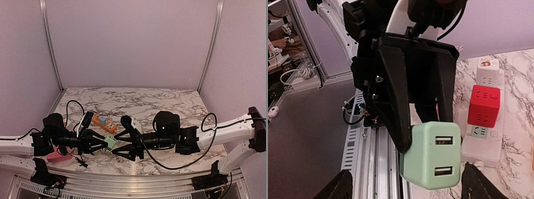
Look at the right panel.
<question>how far do the fingers have to go forward to get to the white power strip located at x=482, y=144
Tell me briefly.</question>
<answer>The white power strip located at x=482, y=144 is 6.2 in ahead.</answer>
<question>Need the left-right offset of the white power strip located at x=482, y=144 wrt the fingertips. Tell me briefly.</question>
<answer>For the white power strip located at x=482, y=144: 5.9 in right.</answer>
<question>Side of the green plug located at x=432, y=155 with respect to the end effector: left or right? Tell me briefly.</question>
<answer>Right, judging by the image.</answer>
<question>Estimate the distance between the fingertips and the red cube located at x=483, y=106. Tell me briefly.</question>
<answer>That's about 9.9 in.</answer>
